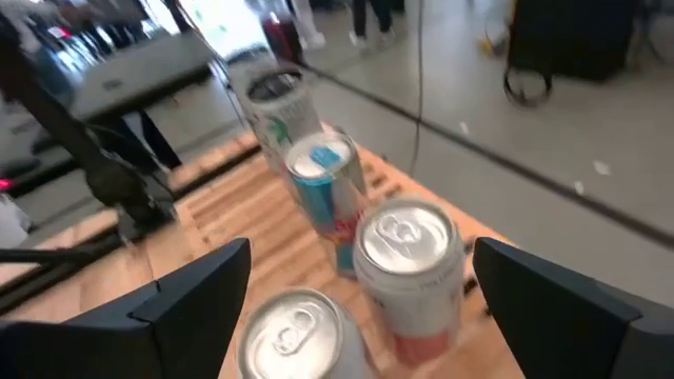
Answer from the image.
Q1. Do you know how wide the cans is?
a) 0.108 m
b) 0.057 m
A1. b) 0.057 m

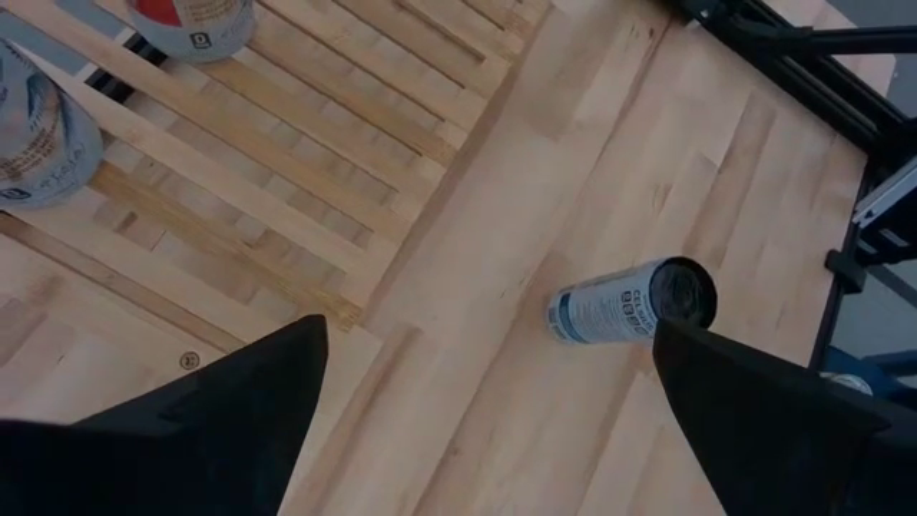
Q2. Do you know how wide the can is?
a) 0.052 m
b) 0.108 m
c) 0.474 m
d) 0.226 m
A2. a) 0.052 m

